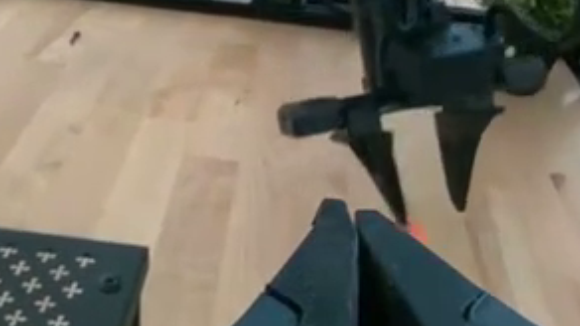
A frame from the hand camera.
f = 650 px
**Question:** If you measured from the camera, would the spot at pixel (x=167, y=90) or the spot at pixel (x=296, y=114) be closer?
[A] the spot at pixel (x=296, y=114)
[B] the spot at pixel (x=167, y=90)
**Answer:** A

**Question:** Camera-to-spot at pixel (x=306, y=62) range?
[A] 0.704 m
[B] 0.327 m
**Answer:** A

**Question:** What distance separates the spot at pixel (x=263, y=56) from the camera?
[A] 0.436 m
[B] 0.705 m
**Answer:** B

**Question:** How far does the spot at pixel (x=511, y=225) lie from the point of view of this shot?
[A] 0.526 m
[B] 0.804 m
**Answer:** A

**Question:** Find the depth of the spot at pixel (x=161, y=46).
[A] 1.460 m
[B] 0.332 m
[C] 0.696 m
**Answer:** C

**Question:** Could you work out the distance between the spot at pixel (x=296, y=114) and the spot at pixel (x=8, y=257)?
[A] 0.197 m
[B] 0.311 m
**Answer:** A

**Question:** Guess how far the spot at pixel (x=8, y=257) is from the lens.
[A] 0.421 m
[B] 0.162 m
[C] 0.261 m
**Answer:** C

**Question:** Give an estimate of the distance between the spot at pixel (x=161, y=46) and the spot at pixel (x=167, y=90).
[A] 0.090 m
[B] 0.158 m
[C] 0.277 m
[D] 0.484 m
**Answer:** A

